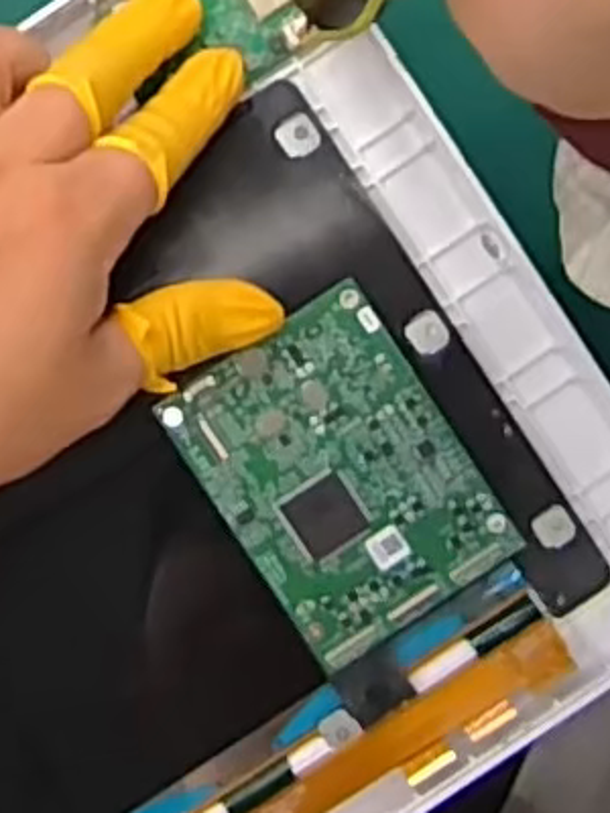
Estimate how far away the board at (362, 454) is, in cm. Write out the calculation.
Endpoints: (240, 350), (418, 619)
Physical size ≈ 9.5 cm
Size in pixels = √((418 − 240)² + (619 − 350)²) = 323 px
Focal length ≈ 1170 px
Distance from the camera = focal length × physical size ÷ size in pixels = 1170 × 9.5 ÷ 323 = 34.4 cm
